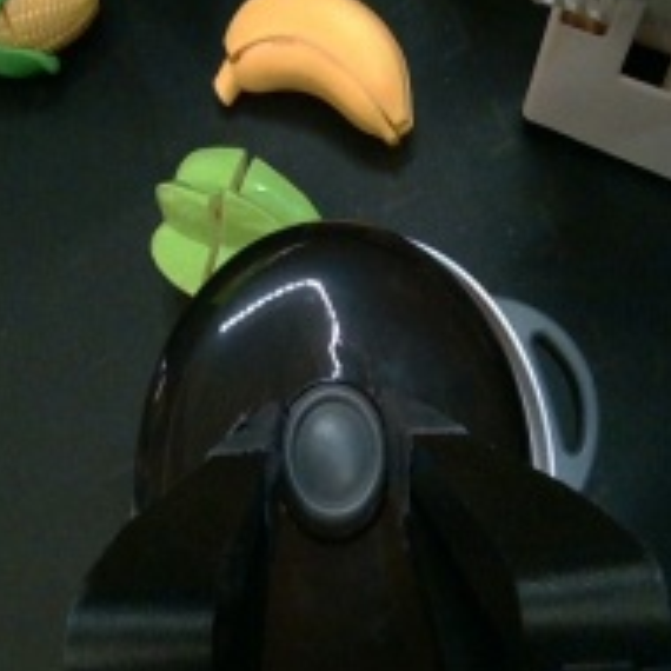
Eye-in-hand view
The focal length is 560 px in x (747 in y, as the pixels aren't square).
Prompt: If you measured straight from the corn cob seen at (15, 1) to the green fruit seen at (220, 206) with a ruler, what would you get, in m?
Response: roughly 0.134 m

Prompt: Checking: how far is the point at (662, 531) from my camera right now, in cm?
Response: roughly 18.8 cm

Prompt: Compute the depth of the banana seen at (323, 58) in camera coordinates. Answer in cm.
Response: roughly 22.6 cm

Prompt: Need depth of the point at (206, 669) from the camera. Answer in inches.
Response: roughly 2.7 in

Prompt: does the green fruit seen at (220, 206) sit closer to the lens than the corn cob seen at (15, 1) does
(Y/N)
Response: Y

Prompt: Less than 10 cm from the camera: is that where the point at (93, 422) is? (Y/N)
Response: N

